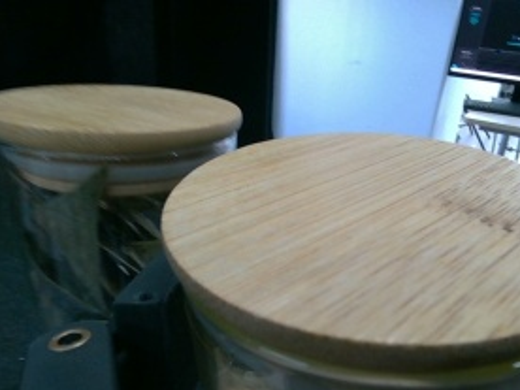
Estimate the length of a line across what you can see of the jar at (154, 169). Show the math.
Real size ≈ 6.1 cm
Edges: (18, 215), (236, 143)
Apparent size = √((236 - 18)² + (215 - 143)²) = 230 px
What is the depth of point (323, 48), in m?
1.673
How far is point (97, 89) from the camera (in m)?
0.135
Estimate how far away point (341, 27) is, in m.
1.620
